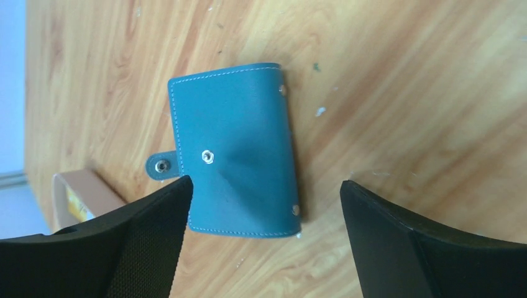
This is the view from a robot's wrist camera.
The card holder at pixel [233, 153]: how far in front of the fingers, along the direction the hand points in millimeters? Use a full sentence.
Answer:
Only counting the approach direction, the card holder is forward of the fingertip plane by 21 mm.
If you want to line up with the card holder, is it a left or a right move? Use a full sentence.
Answer:
Relative to the end effector, the card holder falls on the left.
